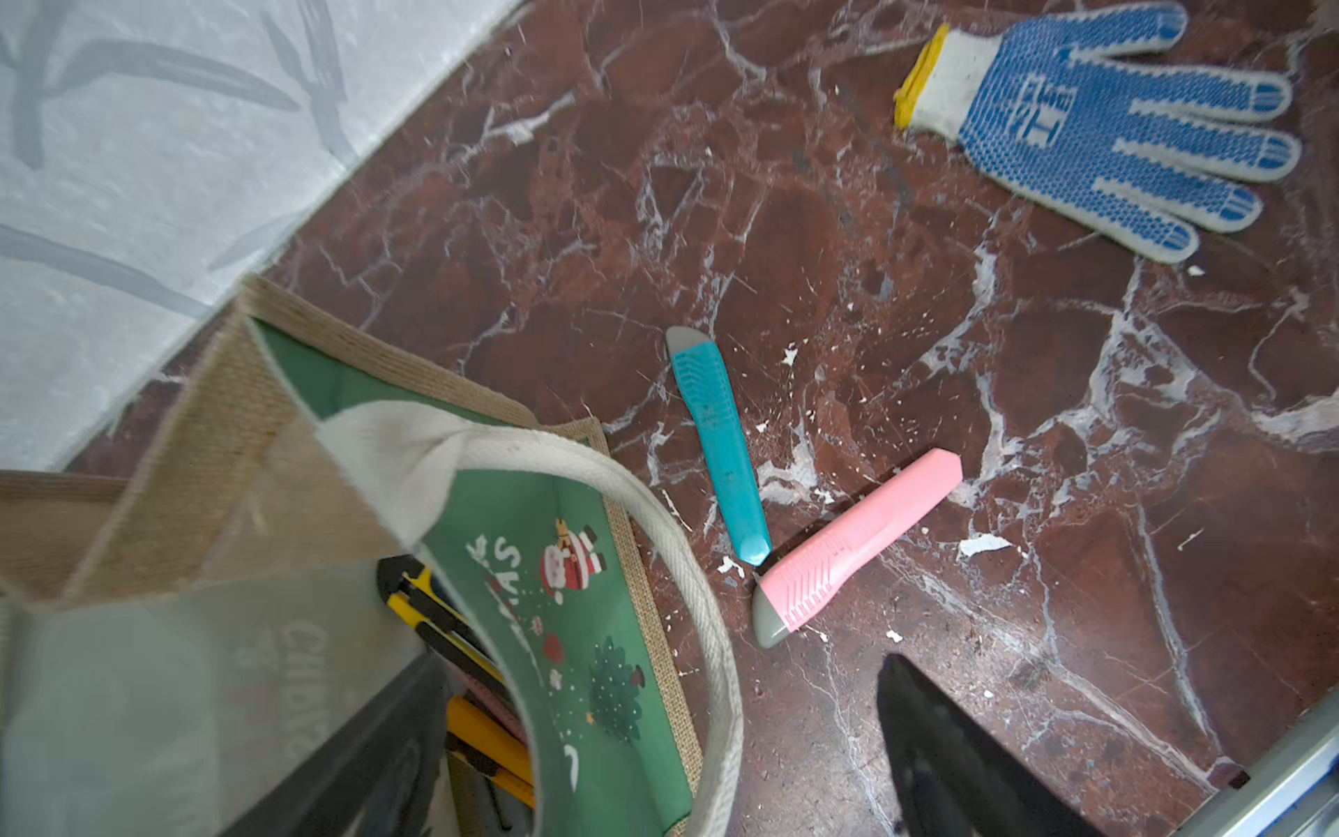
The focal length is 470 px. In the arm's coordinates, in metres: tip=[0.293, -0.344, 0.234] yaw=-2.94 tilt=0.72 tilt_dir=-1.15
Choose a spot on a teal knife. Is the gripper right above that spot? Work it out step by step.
Teal knife: at (694, 356)
Where the gripper would land: (730, 578)
Error right in the image ≈ -0.019 m
Error up in the image ≈ 0.138 m
Image right, in the arm's axes = (cos(yaw), sin(yaw)) = (cos(-2.94), sin(-2.94)) = (-0.980, -0.200)
Image up, in the arm's axes = (-sin(yaw), cos(yaw)) = (0.200, -0.980)
Move = error right × image right + error up × image up = -0.019 × (-0.980, -0.200) + 0.138 × (0.200, -0.980) = (0.046, -0.131) m
New position = tip + move = (0.293, -0.344) + (0.046, -0.131) = (0.339, -0.475) m
Distance to move = √(0.046² + (-0.131)²) = 0.139 m
Lined up (within 0.02 m)? 0.139 ≥ 0.02, so no
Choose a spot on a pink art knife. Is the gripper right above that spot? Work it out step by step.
Pink art knife: at (811, 573)
Where the gripper would land: (730, 578)
Error right in the image ≈ 0.050 m
Error up in the image ≈ 0.004 m
Image right, in the arm's axes = (cos(yaw), sin(yaw)) = (cos(-2.94), sin(-2.94)) = (-0.980, -0.200)
Image up, in the arm's axes = (-sin(yaw), cos(yaw)) = (0.200, -0.980)
Move = error right × image right + error up × image up = 0.050 × (-0.980, -0.200) + 0.004 × (0.200, -0.980) = (-0.048, -0.014) m
New position = tip + move = (0.293, -0.344) + (-0.048, -0.014) = (0.245, -0.358) m
Distance to move = √((-0.048)² + (-0.014)²) = 0.050 m
Lined up (within 0.02 m)? 0.050 ≥ 0.02, so no
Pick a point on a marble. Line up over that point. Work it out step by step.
Marble: at (657, 164)
Where the gripper would land: (730, 578)
Error right in the image ≈ -0.046 m
Error up in the image ≈ 0.292 m
Image right, in the arm's axes = (cos(yaw), sin(yaw)) = (cos(-2.94), sin(-2.94)) = (-0.980, -0.200)
Image up, in the arm's axes = (-sin(yaw), cos(yaw)) = (0.200, -0.980)
Move = error right × image right + error up × image up = -0.046 × (-0.980, -0.200) + 0.292 × (0.200, -0.980) = (0.103, -0.277) m
New position = tip + move = (0.293, -0.344) + (0.103, -0.277) = (0.396, -0.621) m
Distance to move = √(0.103² + (-0.277)²) = 0.296 m
Lined up before moving (within 0.02 m)? 0.296 ≥ 0.02, so no
